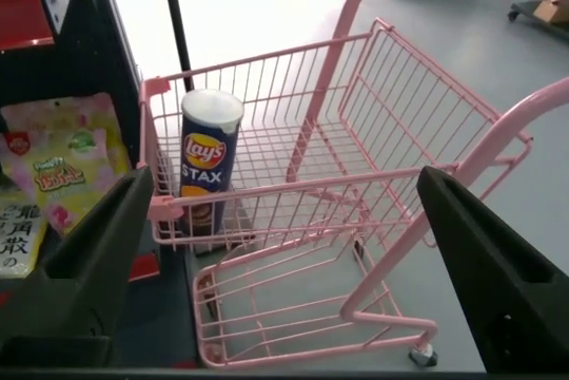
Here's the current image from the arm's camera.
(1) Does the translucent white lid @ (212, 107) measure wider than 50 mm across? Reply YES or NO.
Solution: YES
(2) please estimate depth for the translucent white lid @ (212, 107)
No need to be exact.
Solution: 370 mm
